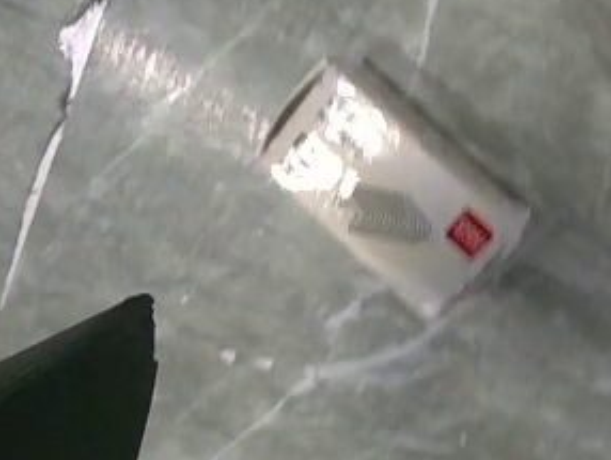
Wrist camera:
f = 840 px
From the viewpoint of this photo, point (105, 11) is 22 cm away.
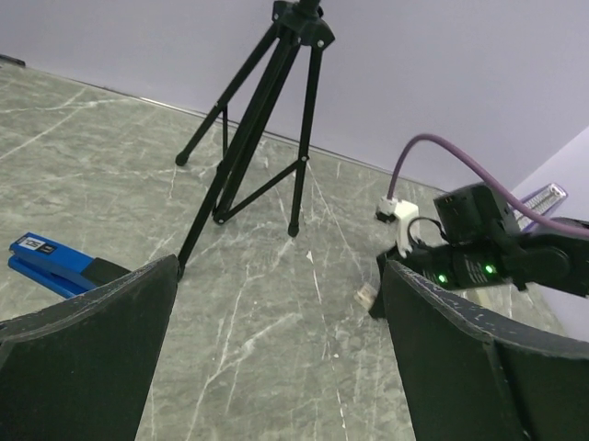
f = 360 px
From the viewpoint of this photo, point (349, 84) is 71 cm away.
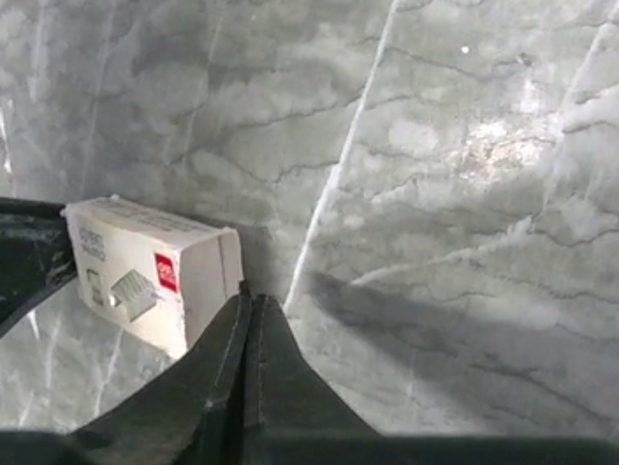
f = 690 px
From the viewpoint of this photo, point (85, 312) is 23 cm away.
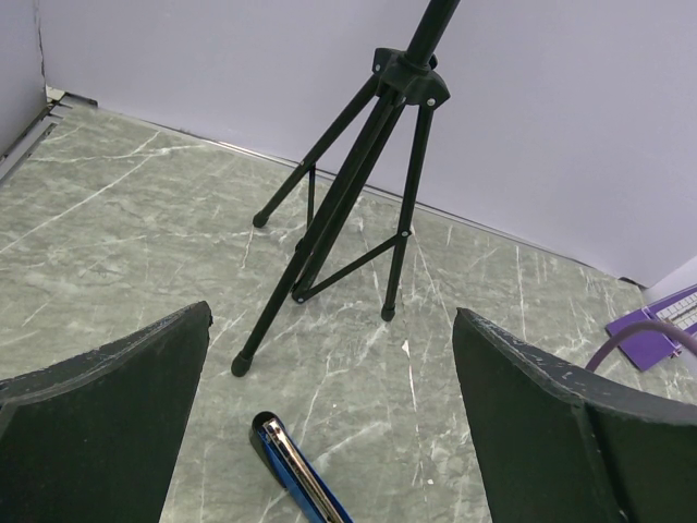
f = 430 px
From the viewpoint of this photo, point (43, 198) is 49 cm away.
